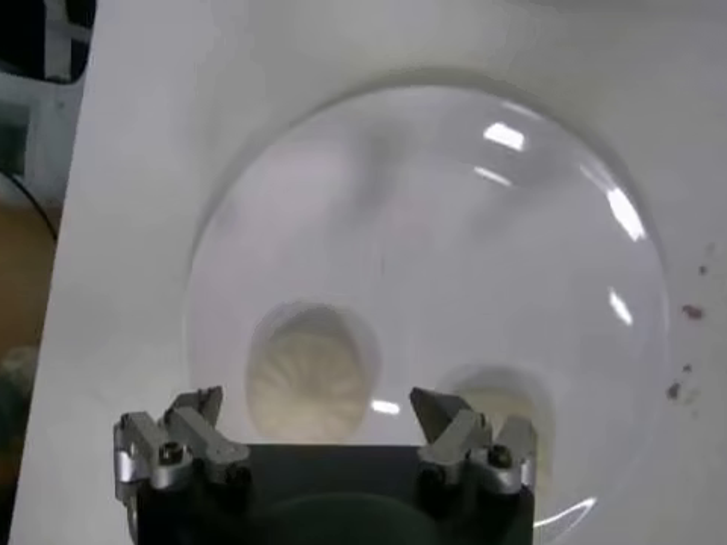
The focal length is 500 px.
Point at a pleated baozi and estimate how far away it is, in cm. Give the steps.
Position in the image: (312, 371)
Edge pixels: (247, 387), (368, 387)
Size in the image = 368 − 247 = 121 px
True size ≈ 8.3 cm
Depth = focal length × true size ÷ size in the image = 500 × 8.3 ÷ 121 = 34.3 cm
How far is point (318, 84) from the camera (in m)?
0.34
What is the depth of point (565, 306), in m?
0.34
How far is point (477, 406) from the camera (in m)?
0.33
